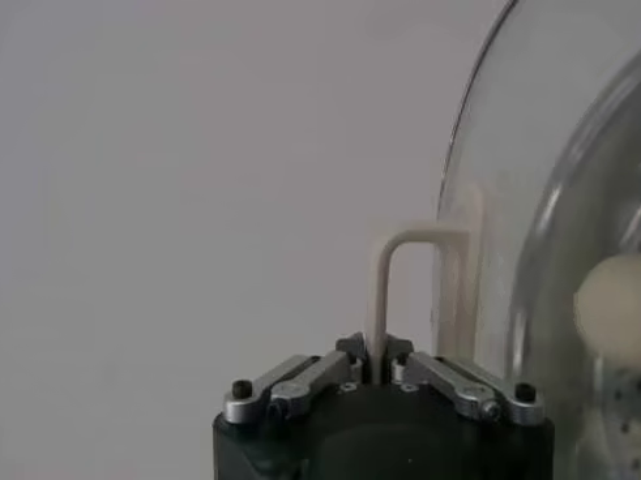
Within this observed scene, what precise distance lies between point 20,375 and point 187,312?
233 mm

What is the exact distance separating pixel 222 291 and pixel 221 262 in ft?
0.12

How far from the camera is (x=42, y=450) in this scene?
565 millimetres

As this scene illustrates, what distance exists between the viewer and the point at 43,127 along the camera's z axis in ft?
1.67

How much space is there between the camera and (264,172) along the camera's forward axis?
50.3 cm

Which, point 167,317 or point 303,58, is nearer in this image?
point 303,58

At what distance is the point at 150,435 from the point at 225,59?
47.2cm

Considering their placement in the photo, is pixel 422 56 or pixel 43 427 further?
pixel 43 427

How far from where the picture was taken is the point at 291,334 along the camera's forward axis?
0.54 m

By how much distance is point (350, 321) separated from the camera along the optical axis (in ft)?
1.72

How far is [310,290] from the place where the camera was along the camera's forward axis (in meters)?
0.53

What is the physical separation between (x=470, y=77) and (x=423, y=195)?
14.2 centimetres

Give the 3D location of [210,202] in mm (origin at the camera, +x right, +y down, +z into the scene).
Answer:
(-127, -43, 512)

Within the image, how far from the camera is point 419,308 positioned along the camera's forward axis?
20.60 inches

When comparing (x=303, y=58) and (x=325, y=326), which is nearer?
(x=303, y=58)

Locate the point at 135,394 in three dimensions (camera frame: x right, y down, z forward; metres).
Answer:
(-0.235, 0.196, 0.559)

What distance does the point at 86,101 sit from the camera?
19.77 inches

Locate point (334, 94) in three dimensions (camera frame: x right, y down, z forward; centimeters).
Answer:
(1.7, -16.4, 48.4)

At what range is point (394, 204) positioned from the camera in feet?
1.65

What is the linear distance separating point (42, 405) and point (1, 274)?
17.3 cm

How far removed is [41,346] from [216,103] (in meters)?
0.37
